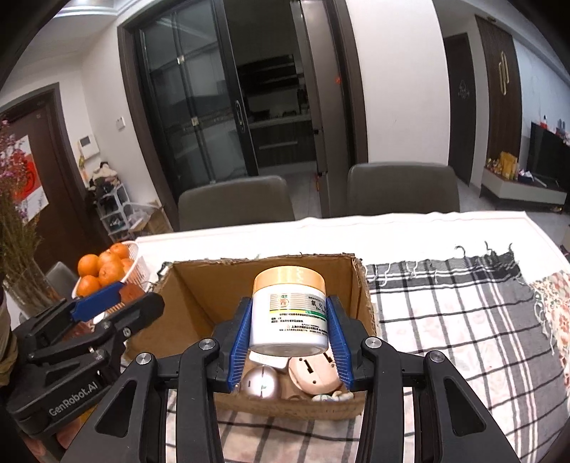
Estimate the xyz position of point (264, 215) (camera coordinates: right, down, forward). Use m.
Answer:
(-0.066, -0.082, 0.604)

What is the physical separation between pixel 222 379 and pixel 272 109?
12.032ft

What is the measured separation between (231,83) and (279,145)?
205.3 centimetres

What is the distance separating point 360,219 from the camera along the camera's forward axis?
1.769 ft

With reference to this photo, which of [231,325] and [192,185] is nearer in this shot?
[231,325]

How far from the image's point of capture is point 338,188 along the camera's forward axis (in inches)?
63.11

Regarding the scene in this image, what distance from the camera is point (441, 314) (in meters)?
0.286

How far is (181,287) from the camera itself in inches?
10.76

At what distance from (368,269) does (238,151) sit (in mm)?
1305

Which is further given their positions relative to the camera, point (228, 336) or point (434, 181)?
point (434, 181)

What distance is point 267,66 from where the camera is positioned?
95.47 inches

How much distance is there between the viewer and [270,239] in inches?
21.13

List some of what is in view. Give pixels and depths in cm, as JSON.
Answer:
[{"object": "white jar", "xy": [289, 310], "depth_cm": 9.3}]

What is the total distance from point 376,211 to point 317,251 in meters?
0.241

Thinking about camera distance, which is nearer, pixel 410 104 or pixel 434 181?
pixel 434 181

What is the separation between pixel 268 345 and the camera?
0.086m

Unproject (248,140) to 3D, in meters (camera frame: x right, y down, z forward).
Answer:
(-0.261, -0.686, 1.307)

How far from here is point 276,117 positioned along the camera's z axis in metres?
2.929
